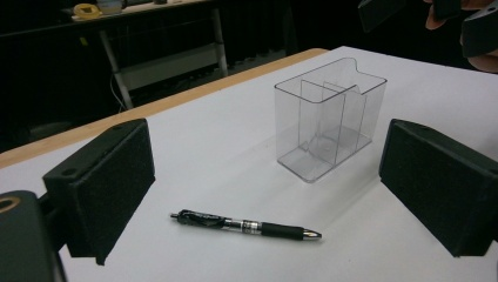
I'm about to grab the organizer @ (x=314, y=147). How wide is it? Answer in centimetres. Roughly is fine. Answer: 14
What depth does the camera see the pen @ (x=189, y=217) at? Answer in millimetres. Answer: 254
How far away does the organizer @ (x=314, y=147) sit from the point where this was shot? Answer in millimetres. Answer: 262
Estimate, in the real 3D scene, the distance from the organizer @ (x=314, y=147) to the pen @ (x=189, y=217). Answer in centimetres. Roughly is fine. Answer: 14
